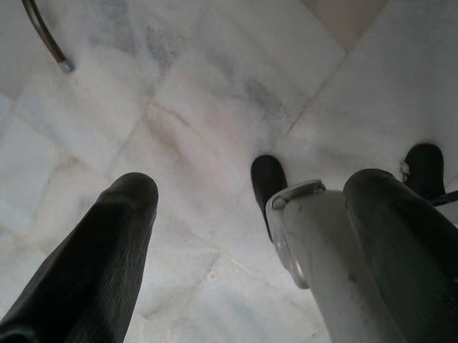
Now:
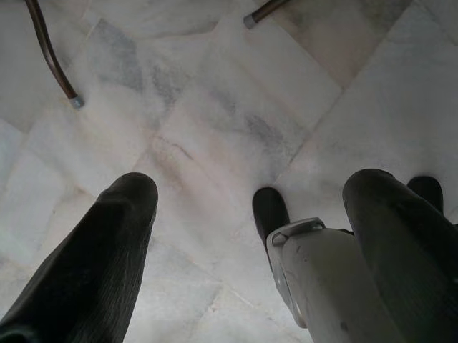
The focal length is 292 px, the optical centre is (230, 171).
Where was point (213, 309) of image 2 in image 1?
[211, 276]
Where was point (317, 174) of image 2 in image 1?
[317, 141]
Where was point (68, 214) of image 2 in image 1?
[63, 183]
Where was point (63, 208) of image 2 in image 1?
[58, 177]
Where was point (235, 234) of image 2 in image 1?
[233, 203]
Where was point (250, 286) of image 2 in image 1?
[248, 253]
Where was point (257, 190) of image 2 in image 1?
[256, 158]
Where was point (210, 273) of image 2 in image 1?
[208, 241]
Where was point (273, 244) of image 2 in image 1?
[273, 208]
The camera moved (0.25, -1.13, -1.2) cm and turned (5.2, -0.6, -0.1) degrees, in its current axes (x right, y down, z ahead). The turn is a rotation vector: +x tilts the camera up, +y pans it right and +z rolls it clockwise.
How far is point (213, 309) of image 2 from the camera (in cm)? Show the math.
In image 1: (211, 276)
Lens distortion: small
Without the rotation = (211, 276) rotated by (-5.2, 0.6, 0.1) degrees = (213, 307)
Disparity in y = 307 - 309 = -2 px, too small to triangulate
Depth ≈ 60.5 cm
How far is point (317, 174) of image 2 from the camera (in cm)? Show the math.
In image 1: (317, 141)
Lens distortion: small
Without the rotation = (317, 141) rotated by (-5.2, 0.6, 0.1) degrees = (320, 168)
Disparity in y = 168 - 174 = -6 px, too small to triangulate
Depth ≈ 57.8 cm
